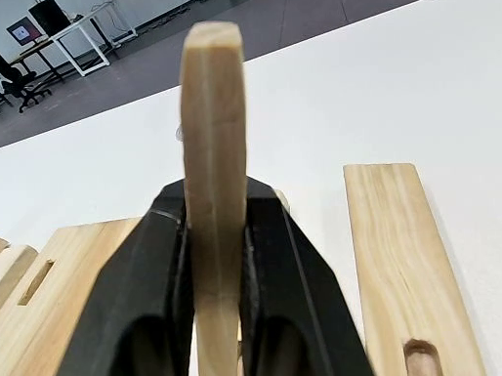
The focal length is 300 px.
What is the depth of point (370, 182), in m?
0.17
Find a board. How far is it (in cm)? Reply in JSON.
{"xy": [415, 319], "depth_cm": 11.5}
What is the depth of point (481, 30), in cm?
25.3
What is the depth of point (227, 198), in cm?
6.5
